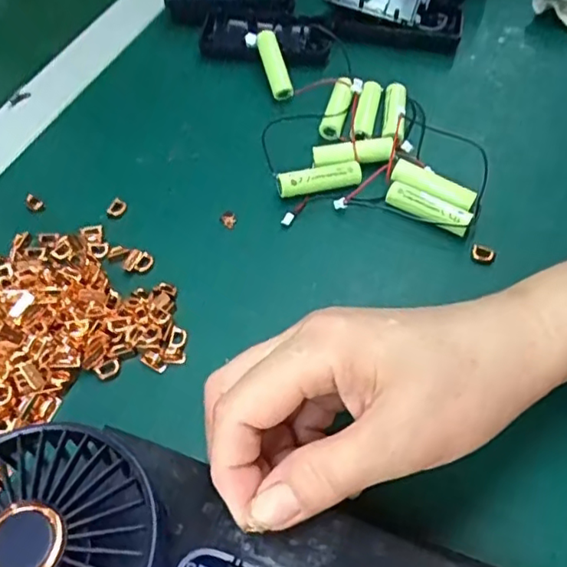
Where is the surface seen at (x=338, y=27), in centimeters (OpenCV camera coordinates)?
(4.2, -19.5, 45.1)

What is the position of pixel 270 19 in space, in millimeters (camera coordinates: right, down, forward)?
(-11, -210, 469)

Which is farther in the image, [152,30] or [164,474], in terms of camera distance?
[152,30]

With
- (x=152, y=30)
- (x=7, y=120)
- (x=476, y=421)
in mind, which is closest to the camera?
(x=476, y=421)

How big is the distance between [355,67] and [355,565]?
329mm

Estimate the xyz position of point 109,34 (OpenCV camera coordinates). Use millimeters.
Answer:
(-137, -195, 464)

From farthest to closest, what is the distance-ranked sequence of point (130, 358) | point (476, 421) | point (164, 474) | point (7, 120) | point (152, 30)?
point (152, 30), point (7, 120), point (130, 358), point (164, 474), point (476, 421)

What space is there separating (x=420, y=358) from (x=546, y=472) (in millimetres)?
115

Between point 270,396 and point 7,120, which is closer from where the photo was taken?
point 270,396

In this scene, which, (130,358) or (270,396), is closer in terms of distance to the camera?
(270,396)

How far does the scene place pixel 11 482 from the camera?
0.212 metres

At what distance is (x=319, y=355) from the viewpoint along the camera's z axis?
0.663 ft

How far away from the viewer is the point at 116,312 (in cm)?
30.8

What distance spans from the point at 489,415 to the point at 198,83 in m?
0.333

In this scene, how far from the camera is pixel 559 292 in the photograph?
229mm

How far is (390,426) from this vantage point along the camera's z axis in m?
0.194

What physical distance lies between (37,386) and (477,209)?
0.253 metres

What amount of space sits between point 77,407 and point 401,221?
0.203 m

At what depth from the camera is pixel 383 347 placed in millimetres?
205

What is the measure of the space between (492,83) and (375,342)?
29.9cm

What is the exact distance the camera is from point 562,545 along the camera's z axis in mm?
250

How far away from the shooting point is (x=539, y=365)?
0.214 metres

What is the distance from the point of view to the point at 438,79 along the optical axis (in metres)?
0.424
